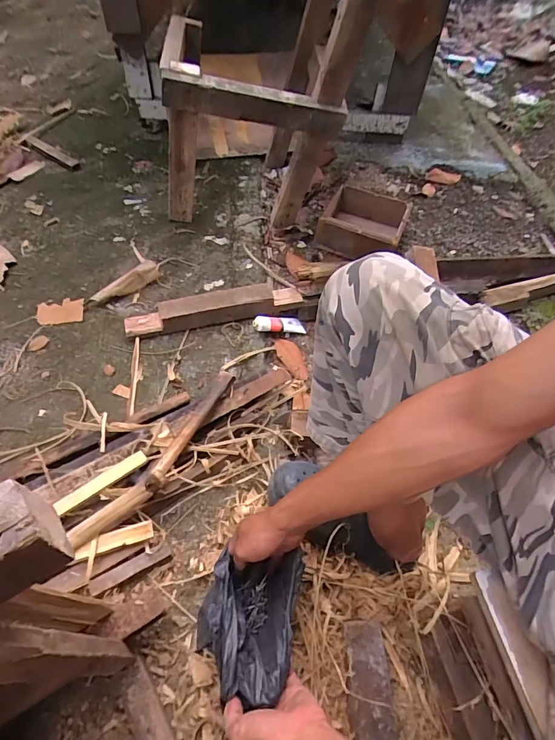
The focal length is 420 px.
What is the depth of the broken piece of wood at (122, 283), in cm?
98.3
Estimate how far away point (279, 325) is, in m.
0.967
